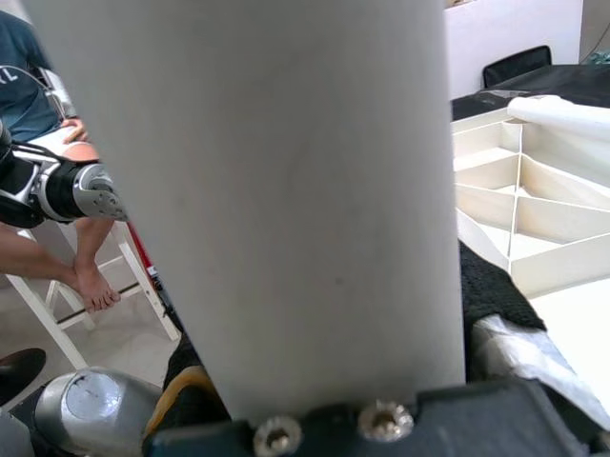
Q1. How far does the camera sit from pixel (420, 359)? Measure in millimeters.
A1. 65 mm

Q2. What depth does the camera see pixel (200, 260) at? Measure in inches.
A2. 2.1 in

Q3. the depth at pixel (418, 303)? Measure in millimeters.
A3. 61 mm

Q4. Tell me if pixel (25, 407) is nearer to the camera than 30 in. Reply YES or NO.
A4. YES

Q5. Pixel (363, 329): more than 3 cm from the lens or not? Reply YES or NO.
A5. YES

